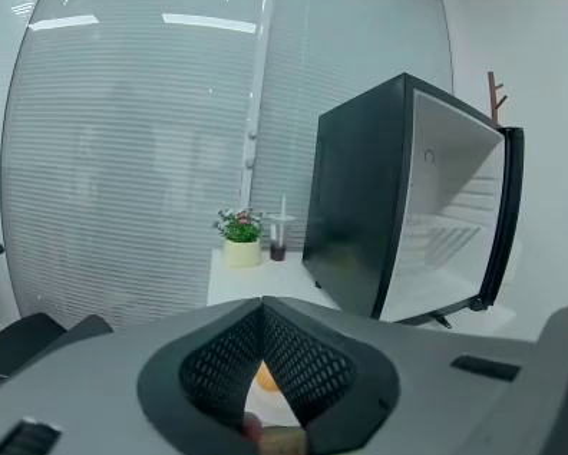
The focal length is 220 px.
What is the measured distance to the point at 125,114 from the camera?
56.3 cm

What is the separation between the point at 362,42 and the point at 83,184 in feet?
4.18

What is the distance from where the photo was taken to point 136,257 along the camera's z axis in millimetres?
710

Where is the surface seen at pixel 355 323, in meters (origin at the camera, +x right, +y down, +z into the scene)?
(0.029, 0.040, 0.087)

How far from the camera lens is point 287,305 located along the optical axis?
0.348 feet

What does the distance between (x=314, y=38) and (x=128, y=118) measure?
2.569 ft

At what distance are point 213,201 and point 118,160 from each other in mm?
374

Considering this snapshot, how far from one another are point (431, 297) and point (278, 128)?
686mm

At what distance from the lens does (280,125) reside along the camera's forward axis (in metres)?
0.72

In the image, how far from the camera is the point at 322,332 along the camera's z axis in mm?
80

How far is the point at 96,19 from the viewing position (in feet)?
1.32

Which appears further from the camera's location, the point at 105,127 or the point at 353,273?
the point at 105,127

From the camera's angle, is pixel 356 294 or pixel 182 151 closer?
pixel 356 294

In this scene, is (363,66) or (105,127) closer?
(105,127)

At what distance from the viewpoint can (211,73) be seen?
1.991ft

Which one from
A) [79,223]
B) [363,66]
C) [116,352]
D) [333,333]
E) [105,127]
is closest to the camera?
[116,352]

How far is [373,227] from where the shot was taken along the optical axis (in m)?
0.38

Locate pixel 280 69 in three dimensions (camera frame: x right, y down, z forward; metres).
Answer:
(-0.003, -0.576, 0.664)

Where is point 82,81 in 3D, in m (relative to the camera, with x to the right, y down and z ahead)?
(-0.728, -0.501, 0.472)

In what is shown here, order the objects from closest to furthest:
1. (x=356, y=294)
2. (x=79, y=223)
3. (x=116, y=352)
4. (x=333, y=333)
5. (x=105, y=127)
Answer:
(x=116, y=352) < (x=333, y=333) < (x=356, y=294) < (x=105, y=127) < (x=79, y=223)

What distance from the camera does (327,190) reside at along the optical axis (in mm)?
548

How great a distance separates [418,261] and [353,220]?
1.277 feet

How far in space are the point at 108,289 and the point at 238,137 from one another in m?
0.79
